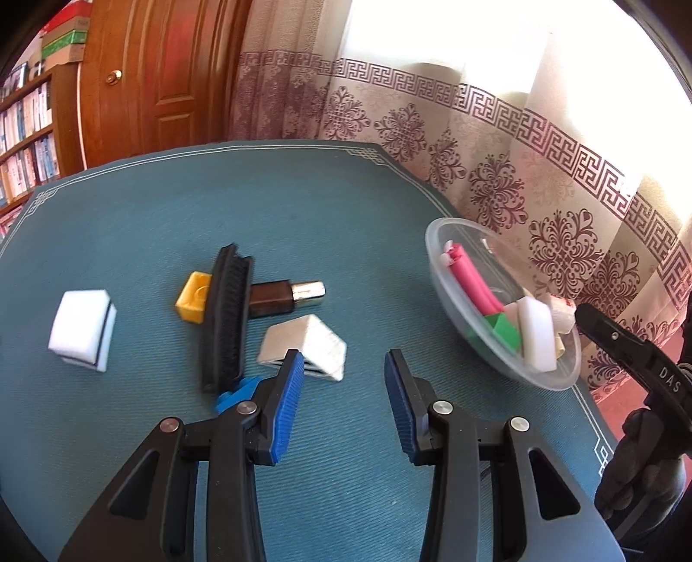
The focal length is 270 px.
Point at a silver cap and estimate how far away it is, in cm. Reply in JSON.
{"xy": [308, 293], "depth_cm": 19.6}
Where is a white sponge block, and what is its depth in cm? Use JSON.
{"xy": [306, 334], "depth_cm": 15.9}
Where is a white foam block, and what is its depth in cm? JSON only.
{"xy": [534, 314], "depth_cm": 17.1}
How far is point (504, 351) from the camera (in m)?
0.158
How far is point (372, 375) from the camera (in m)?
0.180
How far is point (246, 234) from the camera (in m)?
0.249
